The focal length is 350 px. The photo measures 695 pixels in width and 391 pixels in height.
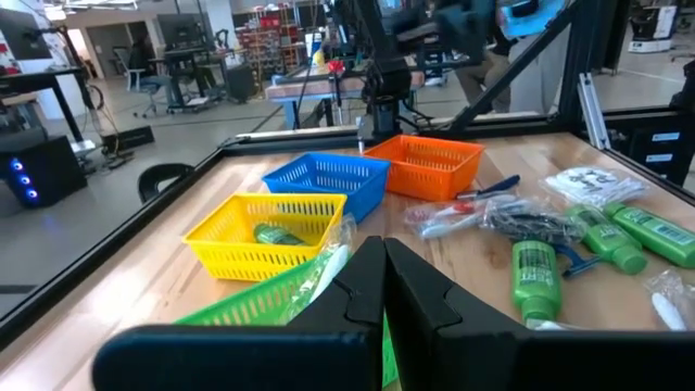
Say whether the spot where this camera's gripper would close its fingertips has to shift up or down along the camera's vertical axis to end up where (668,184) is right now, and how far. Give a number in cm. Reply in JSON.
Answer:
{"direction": "up", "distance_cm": 3.8}

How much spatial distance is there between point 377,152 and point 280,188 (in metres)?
0.169

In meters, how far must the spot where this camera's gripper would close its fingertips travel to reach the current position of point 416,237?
0.317

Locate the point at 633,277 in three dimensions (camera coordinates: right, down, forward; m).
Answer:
(0.260, 0.072, 0.318)

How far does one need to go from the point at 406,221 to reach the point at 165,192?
0.403 meters

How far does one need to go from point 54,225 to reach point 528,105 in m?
2.815

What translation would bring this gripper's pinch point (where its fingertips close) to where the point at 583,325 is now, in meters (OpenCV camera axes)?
(0.177, 0.083, 0.169)

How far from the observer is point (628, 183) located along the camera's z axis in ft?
1.435

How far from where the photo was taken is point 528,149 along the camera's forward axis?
2.057 ft

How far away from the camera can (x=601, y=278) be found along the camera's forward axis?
1.054 ft

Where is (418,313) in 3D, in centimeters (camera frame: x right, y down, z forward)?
(1.3, 2.2, 6.6)

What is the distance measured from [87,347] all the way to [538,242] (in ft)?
1.406

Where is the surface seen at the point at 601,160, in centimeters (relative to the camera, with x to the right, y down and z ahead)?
(39.9, -6.0, 55.3)

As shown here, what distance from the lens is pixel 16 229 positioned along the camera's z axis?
2.280 metres

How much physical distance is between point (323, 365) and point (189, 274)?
0.409m

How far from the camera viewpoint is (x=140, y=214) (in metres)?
0.518

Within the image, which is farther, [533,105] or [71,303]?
[533,105]

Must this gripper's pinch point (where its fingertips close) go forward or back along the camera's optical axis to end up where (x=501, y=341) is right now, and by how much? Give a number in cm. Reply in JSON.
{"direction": "back", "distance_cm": 7.0}

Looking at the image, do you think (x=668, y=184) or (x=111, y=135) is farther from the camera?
(x=111, y=135)

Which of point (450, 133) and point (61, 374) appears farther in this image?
point (450, 133)

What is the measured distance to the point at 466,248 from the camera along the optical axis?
38.7 cm

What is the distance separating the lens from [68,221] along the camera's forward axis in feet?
7.614

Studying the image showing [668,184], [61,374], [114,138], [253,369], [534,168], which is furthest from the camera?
[114,138]

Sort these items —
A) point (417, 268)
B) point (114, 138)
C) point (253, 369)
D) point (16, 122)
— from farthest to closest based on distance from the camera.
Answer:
1. point (114, 138)
2. point (16, 122)
3. point (417, 268)
4. point (253, 369)

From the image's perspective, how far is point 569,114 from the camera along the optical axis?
66.8 cm

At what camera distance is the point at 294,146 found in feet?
2.499

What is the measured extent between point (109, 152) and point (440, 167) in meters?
3.886
